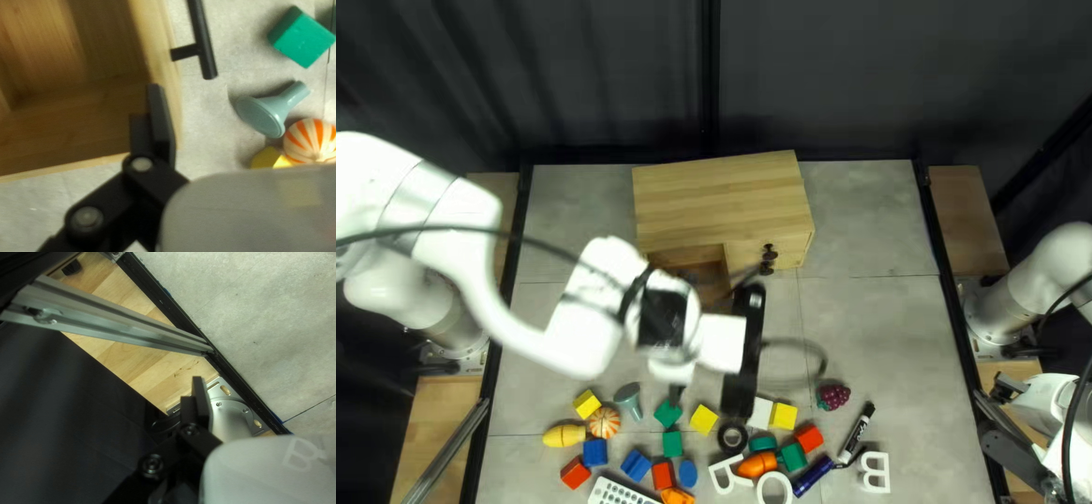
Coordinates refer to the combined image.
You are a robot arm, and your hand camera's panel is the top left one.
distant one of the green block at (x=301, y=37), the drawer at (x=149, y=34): The green block
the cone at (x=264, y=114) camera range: 0.338 m
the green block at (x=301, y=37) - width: 0.047 m
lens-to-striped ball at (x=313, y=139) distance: 0.340 m
